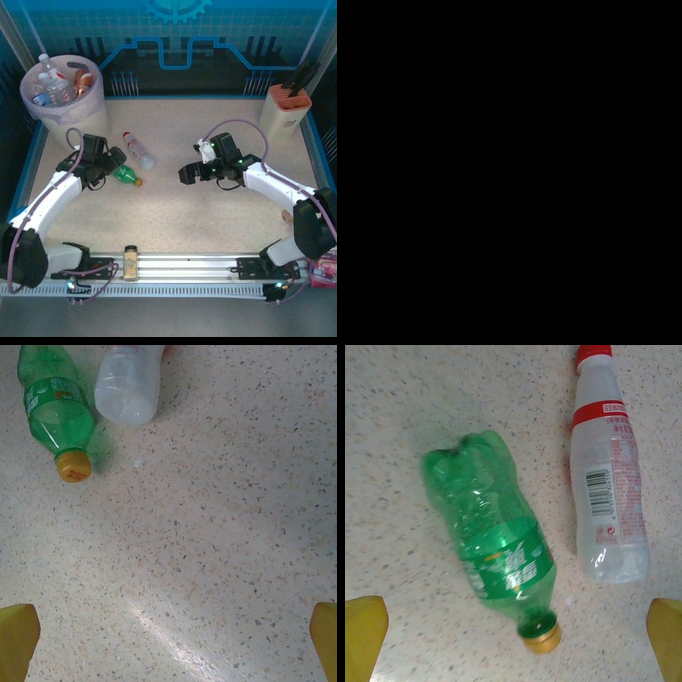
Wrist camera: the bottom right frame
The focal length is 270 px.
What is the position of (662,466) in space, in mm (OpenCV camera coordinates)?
(168, -54, 307)

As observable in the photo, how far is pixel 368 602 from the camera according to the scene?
0.276ft

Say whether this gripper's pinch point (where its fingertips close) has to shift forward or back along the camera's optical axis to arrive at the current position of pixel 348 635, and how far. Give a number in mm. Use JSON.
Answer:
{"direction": "back", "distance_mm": 19}

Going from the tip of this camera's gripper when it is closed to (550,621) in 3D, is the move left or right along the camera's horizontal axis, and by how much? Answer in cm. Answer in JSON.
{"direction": "right", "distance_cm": 2.7}

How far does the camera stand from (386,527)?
18.9cm

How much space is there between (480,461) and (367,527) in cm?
9.1

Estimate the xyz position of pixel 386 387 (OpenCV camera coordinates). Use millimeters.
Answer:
(-88, -87, 187)

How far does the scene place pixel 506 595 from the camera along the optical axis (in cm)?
16.8

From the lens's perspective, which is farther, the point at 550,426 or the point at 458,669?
the point at 550,426

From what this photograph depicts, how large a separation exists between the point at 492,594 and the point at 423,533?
0.232ft

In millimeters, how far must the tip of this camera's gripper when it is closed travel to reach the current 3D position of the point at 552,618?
119

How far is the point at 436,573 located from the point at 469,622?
0.048 metres

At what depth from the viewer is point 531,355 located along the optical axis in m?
0.234

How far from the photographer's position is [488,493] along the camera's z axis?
0.541 feet

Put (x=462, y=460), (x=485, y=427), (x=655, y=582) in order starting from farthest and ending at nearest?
(x=655, y=582) > (x=485, y=427) > (x=462, y=460)

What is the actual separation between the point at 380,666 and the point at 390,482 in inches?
5.10

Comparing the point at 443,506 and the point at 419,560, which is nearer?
the point at 443,506

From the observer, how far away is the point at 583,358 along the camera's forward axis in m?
0.238

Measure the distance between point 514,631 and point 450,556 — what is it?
87 mm

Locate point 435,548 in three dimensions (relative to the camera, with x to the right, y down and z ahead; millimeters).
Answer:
(-59, 26, 204)

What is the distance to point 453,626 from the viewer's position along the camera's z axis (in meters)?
0.211

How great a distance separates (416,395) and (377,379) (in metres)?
0.027

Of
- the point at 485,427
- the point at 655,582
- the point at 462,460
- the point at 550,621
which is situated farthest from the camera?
the point at 655,582

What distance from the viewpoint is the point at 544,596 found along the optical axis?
19.1 cm

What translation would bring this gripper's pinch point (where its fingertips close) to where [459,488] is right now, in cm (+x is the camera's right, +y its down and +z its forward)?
(-3.3, -4.9, 6.9)

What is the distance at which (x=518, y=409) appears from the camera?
0.755 ft
